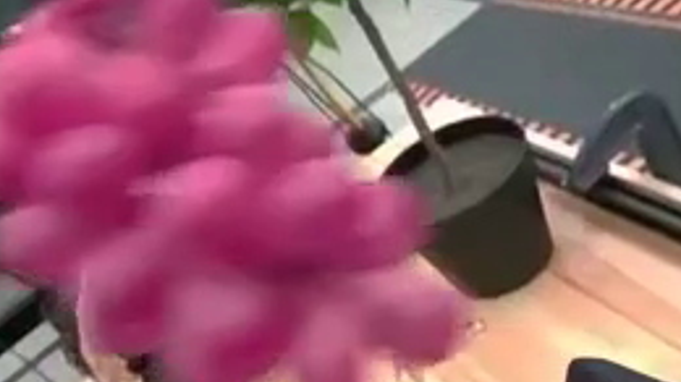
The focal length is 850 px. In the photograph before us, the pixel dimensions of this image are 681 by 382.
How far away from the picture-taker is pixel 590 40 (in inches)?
102.49

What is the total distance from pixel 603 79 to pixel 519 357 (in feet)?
6.296

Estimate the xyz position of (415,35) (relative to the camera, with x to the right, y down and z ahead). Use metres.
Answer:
(0.261, -0.577, 3.285)

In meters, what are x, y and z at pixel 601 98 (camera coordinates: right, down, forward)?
(0.656, -0.235, 2.334)

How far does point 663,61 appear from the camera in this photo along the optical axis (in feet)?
7.655

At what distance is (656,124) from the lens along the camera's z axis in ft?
2.331

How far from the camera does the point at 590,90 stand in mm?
2395

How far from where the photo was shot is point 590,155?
0.693m

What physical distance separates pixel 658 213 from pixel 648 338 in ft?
0.357

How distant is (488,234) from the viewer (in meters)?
0.627

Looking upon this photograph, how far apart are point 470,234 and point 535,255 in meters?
0.067

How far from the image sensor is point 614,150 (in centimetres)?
69.9

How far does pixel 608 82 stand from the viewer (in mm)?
2378

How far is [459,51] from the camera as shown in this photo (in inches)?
117.34

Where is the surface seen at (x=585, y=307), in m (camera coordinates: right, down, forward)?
(0.167, 0.083, 0.622)
